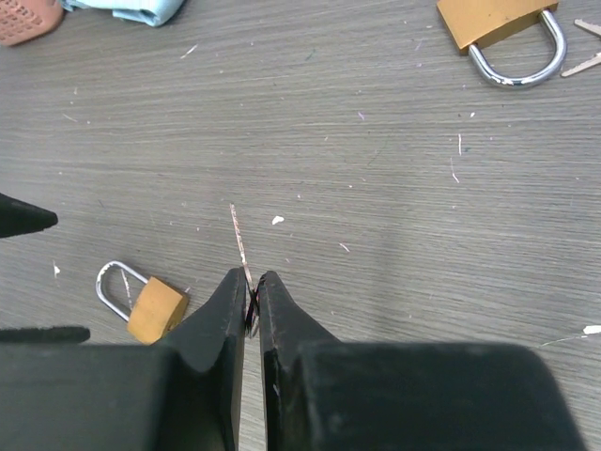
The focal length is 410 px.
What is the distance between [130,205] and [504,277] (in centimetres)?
35.1

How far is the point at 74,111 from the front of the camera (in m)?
0.503

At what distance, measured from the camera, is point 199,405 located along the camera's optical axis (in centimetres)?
4.6

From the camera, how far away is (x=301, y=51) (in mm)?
392

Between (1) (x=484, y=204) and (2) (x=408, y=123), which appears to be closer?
(1) (x=484, y=204)

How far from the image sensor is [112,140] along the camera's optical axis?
1.510 feet

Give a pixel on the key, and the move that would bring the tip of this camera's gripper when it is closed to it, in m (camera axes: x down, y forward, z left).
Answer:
[238, 236], offset (-0.010, 0.207, 0.036)

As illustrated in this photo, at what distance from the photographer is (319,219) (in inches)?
13.30

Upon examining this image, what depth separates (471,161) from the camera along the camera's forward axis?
0.307 m

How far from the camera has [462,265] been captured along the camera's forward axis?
29.1 cm

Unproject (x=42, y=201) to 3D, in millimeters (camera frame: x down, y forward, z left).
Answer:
(-31, 480, 326)

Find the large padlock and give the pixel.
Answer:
(494, 19)

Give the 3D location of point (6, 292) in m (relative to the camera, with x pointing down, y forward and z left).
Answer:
(0.083, 0.462, 0.363)

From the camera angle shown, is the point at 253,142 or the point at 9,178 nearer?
the point at 253,142

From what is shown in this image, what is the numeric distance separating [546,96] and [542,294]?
5.45 inches

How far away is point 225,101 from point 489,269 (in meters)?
0.285

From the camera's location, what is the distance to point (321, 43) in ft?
1.263

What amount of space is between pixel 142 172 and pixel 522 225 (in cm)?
35.5
